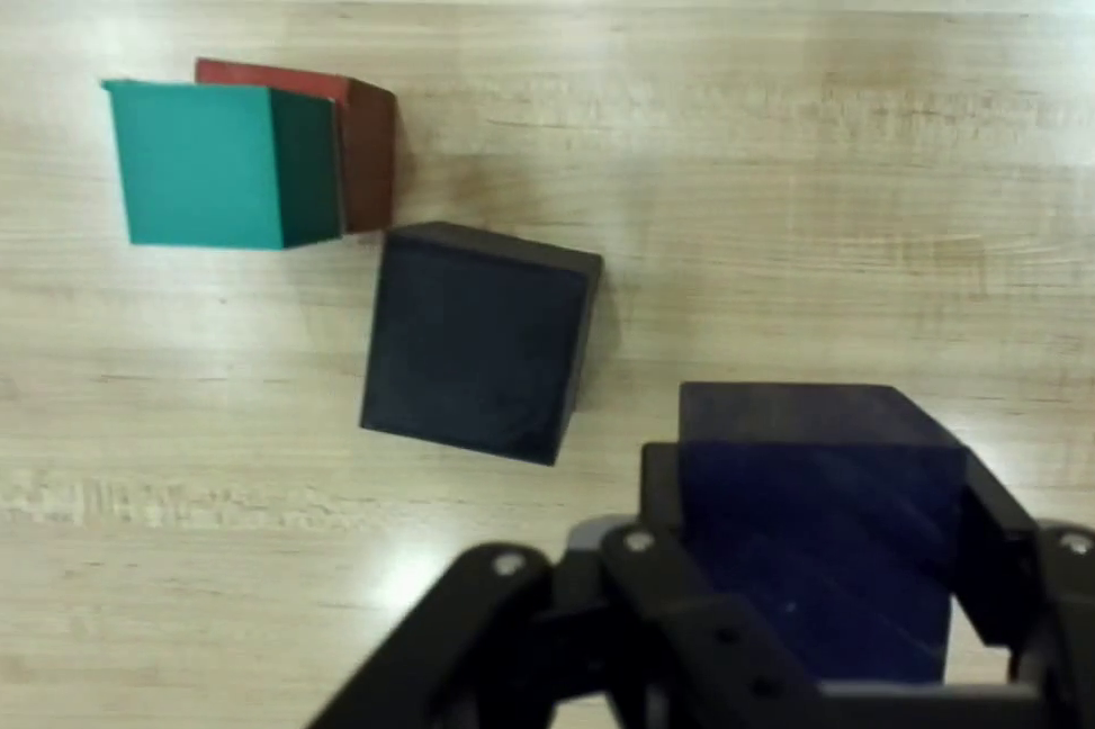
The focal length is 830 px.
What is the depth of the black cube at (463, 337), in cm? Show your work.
Real size ≈ 6.6 cm
Edges: (373, 319), (582, 361)
Size in pixels = √((582 − 373)² + (361 − 319)²) = 213 px
Depth = focal length × real size / size in pixels = 830 × 6.6 / 213 = 25.7 cm
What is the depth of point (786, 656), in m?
0.09
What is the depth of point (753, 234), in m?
0.32
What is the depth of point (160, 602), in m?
0.37
